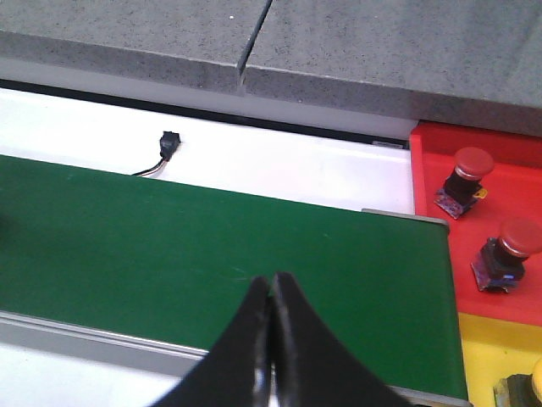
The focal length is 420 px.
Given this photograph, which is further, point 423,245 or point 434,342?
point 423,245

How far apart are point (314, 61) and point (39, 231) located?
0.343 m

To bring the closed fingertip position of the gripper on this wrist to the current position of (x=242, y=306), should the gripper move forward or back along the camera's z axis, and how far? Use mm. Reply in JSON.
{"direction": "back", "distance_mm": 24}

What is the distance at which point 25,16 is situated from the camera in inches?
21.23

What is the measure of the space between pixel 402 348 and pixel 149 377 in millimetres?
206

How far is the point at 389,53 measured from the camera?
0.514 m

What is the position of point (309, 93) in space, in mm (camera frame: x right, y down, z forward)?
(49, -119, 495)

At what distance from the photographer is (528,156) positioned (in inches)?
20.06

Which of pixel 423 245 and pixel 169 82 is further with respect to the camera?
pixel 169 82

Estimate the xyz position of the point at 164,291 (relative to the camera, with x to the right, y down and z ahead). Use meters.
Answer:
(-0.080, 0.075, 0.323)

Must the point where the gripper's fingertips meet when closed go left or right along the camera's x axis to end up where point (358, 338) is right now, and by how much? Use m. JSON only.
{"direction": "right", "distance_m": 0.063}

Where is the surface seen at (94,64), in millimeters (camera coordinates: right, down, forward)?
(-217, -162, 525)

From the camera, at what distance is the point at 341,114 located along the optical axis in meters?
0.528

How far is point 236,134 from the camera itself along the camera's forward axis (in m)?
0.551

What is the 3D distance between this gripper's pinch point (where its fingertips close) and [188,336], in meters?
0.207

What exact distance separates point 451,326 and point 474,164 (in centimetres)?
17.4

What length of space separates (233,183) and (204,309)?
204 millimetres

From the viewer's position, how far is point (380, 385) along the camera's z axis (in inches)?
2.53

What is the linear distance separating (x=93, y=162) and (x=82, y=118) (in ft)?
0.295

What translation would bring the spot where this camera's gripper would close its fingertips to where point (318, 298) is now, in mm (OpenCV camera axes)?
(36, 50, 208)

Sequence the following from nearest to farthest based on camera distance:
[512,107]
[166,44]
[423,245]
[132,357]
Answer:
[132,357] < [423,245] < [512,107] < [166,44]

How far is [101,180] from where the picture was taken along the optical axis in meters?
0.393

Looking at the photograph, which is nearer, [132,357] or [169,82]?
[132,357]

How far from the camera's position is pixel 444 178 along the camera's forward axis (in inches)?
19.95

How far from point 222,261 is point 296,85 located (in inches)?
9.68

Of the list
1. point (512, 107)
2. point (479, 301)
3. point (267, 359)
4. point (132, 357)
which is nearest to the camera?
point (267, 359)

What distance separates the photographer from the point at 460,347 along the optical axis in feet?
1.009
